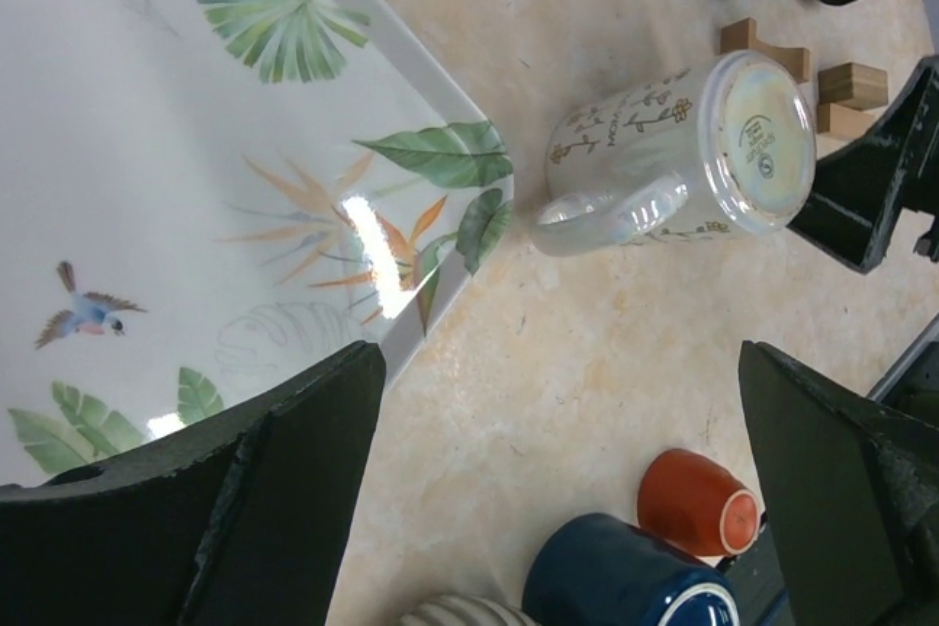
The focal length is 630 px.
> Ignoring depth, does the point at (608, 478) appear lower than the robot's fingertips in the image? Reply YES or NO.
YES.
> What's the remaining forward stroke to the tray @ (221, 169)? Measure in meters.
Approx. 0.117 m.
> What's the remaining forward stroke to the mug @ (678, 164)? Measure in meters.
Approx. 0.134 m.
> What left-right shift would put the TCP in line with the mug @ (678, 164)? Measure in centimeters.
Close to 5.2 cm right.
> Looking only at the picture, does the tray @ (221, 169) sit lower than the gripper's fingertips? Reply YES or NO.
NO.
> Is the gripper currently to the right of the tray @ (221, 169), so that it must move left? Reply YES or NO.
YES.
